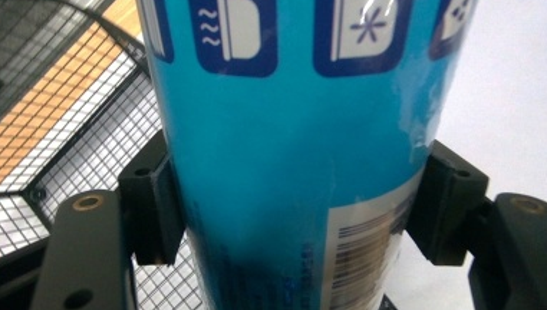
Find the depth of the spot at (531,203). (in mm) 71 mm
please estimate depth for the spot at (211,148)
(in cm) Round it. 6 cm
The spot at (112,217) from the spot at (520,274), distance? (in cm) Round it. 8 cm
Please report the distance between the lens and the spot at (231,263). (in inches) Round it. 3 in
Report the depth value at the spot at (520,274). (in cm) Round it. 6 cm
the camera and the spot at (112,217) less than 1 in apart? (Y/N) N
